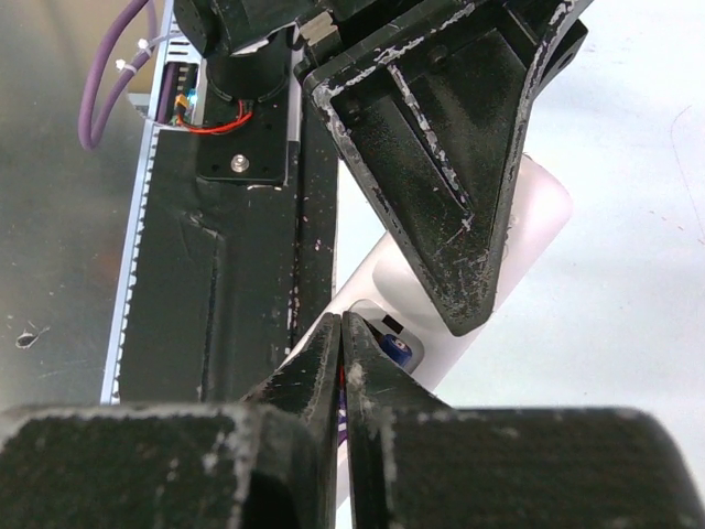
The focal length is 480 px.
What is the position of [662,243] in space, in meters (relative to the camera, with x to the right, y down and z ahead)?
(0.258, -0.018, 0.396)

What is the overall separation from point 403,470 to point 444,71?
133 mm

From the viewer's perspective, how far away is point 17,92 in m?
0.393

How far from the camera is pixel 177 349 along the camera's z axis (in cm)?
33.7

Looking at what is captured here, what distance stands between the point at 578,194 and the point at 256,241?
0.896ft

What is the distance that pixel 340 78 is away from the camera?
133 millimetres

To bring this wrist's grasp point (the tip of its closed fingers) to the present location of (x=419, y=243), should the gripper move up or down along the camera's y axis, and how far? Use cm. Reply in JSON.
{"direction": "up", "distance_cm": 2.4}

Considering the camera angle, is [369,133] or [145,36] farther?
[145,36]

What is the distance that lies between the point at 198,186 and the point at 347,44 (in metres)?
0.268

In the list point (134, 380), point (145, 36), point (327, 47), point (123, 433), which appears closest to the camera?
point (123, 433)

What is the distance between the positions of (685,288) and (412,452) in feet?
1.447

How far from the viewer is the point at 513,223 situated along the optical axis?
0.150 meters

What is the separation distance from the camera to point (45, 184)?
36.8cm

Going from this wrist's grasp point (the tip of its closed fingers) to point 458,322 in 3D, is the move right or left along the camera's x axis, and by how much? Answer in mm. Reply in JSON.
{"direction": "right", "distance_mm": 34}

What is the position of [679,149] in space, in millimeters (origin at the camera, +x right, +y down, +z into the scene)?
(294, -104, 429)

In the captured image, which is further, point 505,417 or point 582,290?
point 582,290

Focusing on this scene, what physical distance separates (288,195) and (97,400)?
20.4 centimetres

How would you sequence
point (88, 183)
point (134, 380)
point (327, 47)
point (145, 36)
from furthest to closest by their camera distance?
point (145, 36)
point (88, 183)
point (134, 380)
point (327, 47)

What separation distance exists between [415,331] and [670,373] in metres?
0.309

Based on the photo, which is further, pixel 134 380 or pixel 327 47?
pixel 134 380

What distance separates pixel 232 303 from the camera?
35.1cm

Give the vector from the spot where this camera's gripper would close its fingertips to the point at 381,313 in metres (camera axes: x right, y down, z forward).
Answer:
(0.013, -0.002, 0.005)

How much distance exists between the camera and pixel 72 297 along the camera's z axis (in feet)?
1.124

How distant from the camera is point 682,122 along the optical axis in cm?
43.9

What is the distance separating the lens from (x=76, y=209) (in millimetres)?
364

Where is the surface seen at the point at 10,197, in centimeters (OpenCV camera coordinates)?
(-26.8, -5.2, 36.2)

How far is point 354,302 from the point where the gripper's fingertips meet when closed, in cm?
1.1
